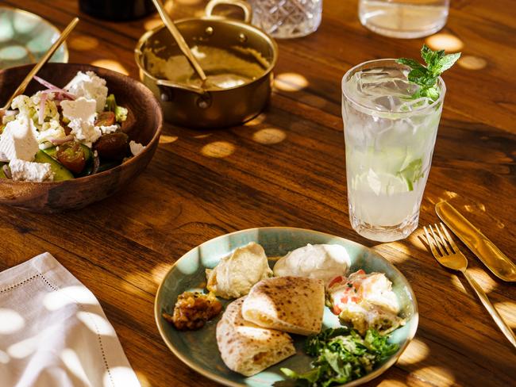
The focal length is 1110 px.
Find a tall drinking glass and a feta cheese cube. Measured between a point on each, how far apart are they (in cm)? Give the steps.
Tall drinking glass: at (387, 148), depth ≈ 90.3 cm
Feta cheese cube: at (31, 171), depth ≈ 93.6 cm
Difference in the image plane ≈ 29.6 cm
Depth difference = 93.6 − 90.3 = 3.3 cm
Total distance = √(difference in the image plane² + depth difference²) = √(29.6² + 3.3²) = 29.8 cm
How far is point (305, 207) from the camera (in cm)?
99.9
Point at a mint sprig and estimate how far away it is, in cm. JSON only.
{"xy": [429, 70], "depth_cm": 88.8}
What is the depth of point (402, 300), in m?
0.87
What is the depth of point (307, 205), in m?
1.00
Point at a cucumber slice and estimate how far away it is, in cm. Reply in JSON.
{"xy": [54, 166], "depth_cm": 95.4}
